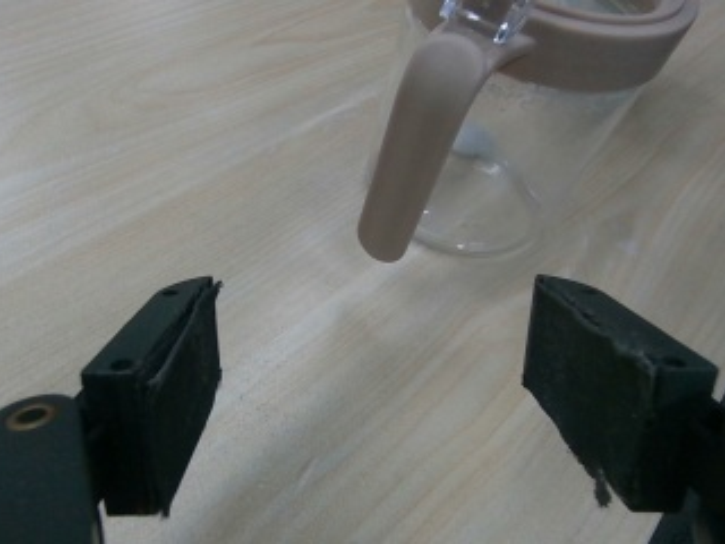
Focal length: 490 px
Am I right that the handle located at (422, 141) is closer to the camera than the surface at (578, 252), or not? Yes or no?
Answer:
yes
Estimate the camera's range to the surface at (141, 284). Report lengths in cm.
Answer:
16.3 cm, roughly.
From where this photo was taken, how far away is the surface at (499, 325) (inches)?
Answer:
Roughly 7.0 in.
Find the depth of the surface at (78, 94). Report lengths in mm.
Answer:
Roughly 212 mm.
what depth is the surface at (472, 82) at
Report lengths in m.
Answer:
That's 0.114 m.
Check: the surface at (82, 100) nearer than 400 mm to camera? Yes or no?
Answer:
yes
